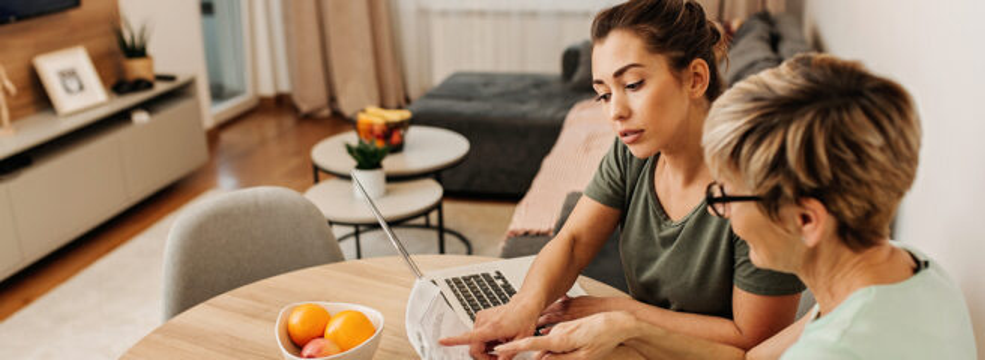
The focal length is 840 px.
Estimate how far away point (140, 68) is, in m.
3.84
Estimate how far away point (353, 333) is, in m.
1.25
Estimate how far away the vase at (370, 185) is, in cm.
277.1
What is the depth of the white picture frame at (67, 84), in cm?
348.8
